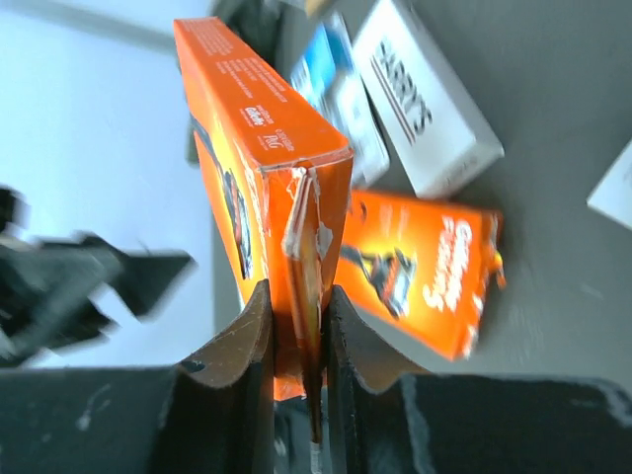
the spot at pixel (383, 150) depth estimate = 35 cm
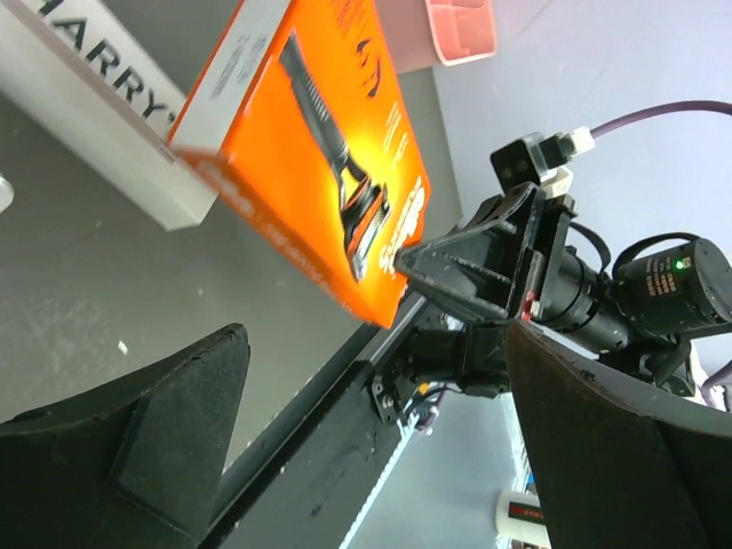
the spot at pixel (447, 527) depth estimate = 62 cm
